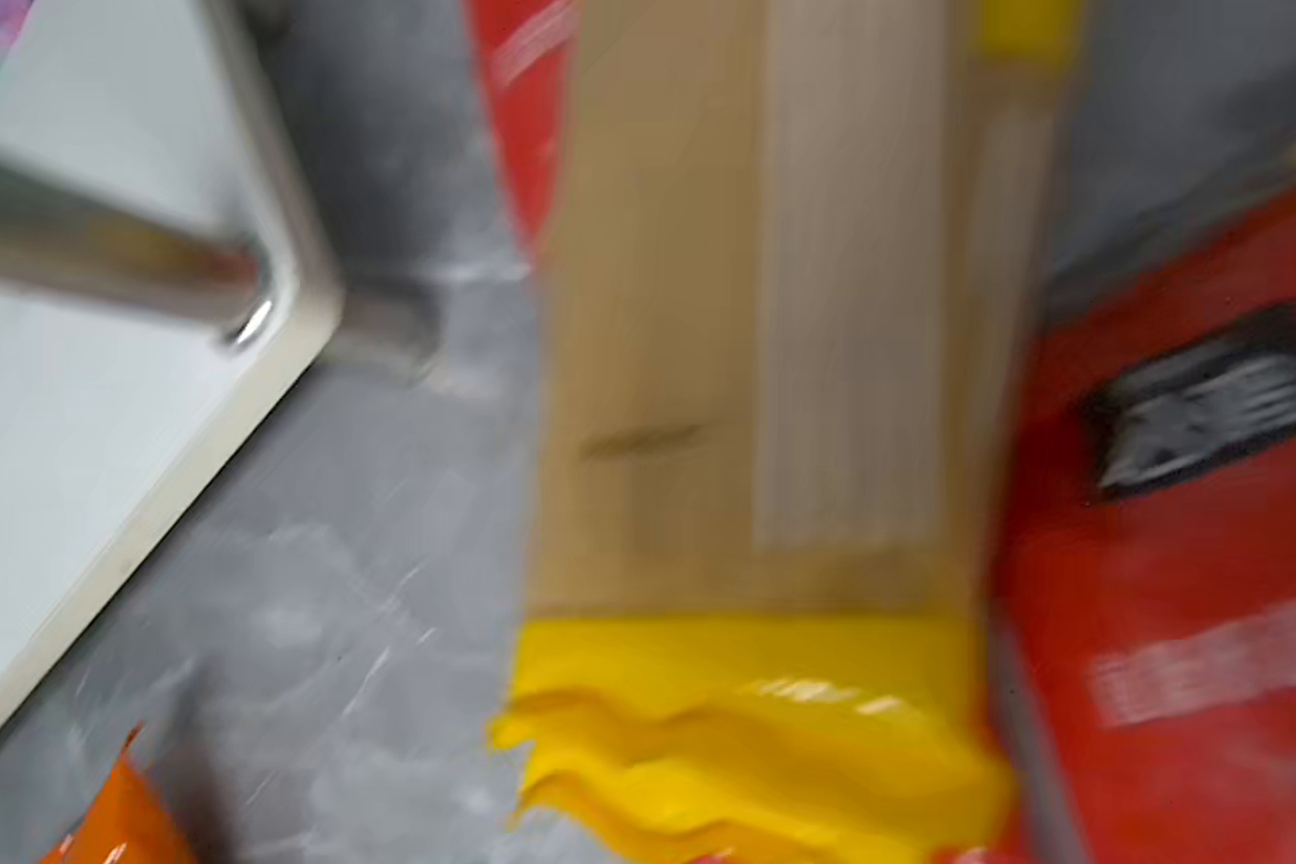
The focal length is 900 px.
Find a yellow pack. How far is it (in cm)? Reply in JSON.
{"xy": [753, 337], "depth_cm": 14.9}
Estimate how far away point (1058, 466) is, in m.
0.16
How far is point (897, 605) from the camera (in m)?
0.13
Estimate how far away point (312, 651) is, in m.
0.33
